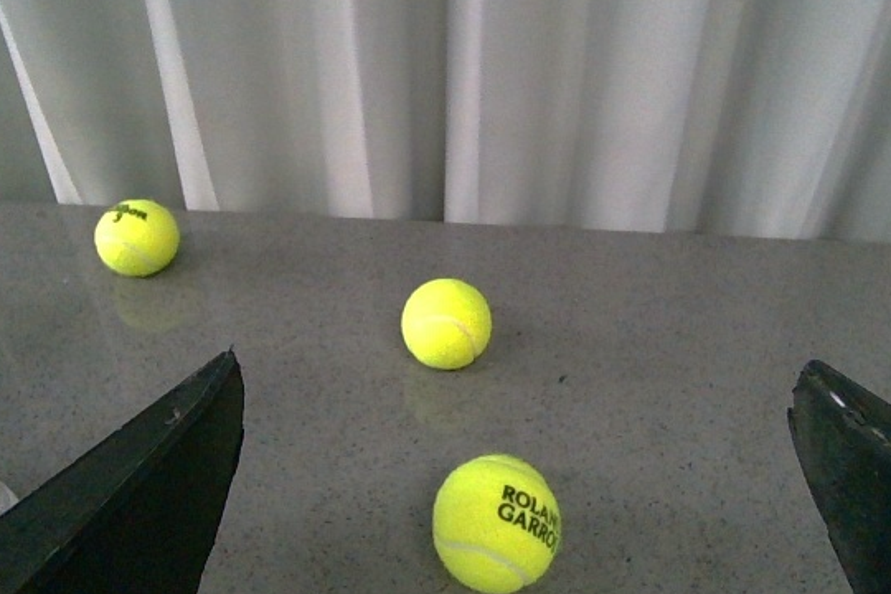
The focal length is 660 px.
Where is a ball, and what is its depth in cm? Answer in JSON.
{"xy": [497, 520], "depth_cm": 32.4}
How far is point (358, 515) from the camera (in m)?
0.389
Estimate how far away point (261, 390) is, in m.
0.478
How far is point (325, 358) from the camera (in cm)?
51.0
